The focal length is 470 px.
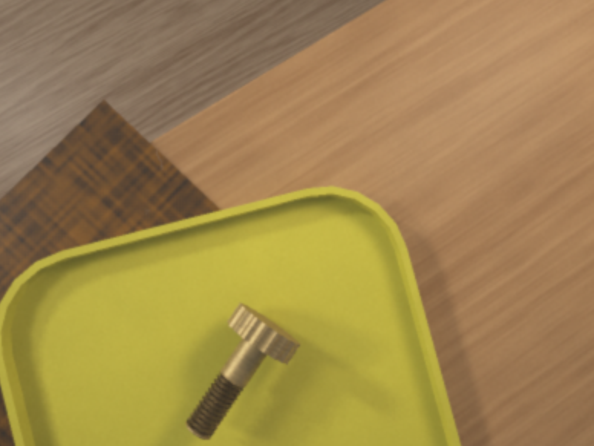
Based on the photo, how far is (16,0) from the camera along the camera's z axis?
39.54 inches

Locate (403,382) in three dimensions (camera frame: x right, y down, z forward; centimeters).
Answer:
(6.1, 9.1, 26.6)

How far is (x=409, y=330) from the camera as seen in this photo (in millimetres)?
269

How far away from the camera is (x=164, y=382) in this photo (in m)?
0.255

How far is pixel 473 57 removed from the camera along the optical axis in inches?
11.49

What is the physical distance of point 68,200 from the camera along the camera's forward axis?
26.3 centimetres

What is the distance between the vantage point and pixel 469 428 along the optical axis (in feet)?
0.890

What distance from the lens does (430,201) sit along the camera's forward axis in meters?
0.282

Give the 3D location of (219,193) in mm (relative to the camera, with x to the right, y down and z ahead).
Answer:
(-44, -16, 272)

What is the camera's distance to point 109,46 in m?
1.012
